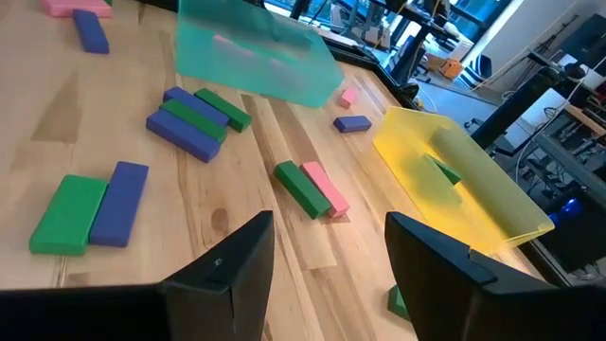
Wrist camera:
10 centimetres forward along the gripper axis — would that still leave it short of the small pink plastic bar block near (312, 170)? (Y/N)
Y

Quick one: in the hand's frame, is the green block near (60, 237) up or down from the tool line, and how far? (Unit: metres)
0.057 metres down

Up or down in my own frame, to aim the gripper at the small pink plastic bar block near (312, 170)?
down

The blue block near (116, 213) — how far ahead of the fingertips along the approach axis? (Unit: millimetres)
109 millimetres

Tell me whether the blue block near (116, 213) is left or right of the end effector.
left

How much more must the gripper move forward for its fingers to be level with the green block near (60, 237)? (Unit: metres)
0.078 metres

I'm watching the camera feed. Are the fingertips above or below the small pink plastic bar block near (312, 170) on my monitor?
below

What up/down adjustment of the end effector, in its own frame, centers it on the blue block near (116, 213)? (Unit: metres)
0.056 metres down

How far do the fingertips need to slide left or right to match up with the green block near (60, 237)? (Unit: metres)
0.176 metres to the left

